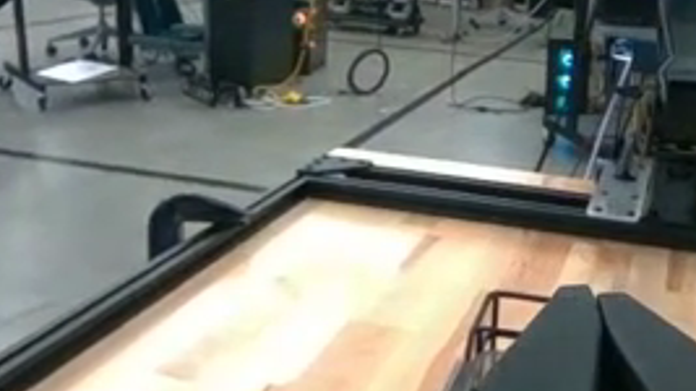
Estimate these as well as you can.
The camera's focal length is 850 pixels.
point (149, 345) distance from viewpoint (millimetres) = 582
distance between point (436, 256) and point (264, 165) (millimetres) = 2566
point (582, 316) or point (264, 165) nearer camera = point (582, 316)
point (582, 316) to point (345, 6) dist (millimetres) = 4656
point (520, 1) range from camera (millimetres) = 4504
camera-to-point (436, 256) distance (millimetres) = 705
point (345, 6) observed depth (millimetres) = 4632
